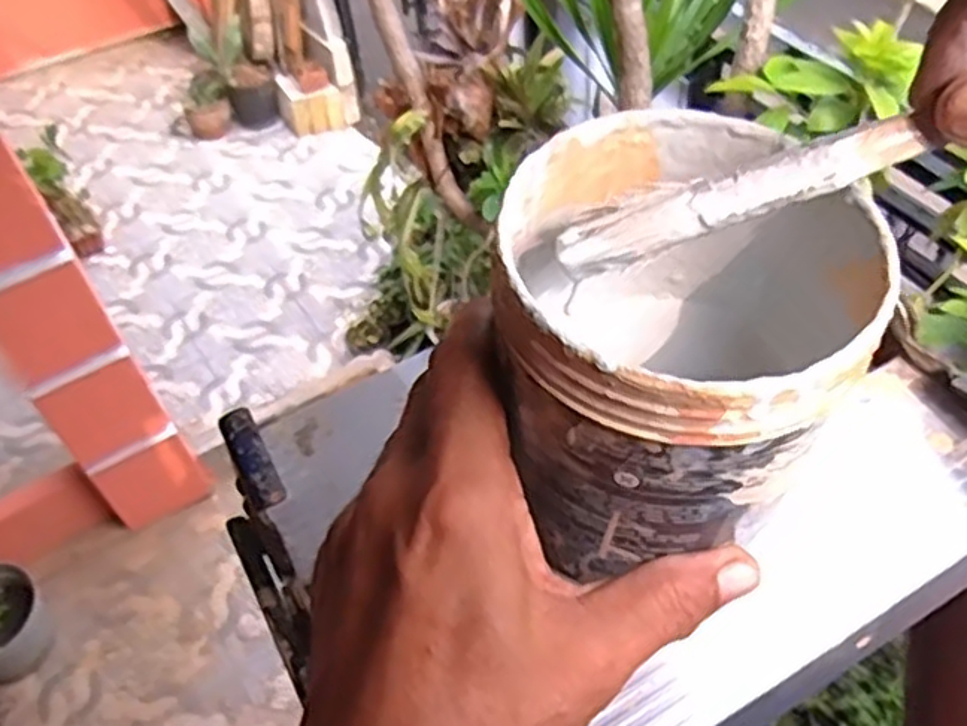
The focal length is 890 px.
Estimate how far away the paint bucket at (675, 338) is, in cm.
26.8
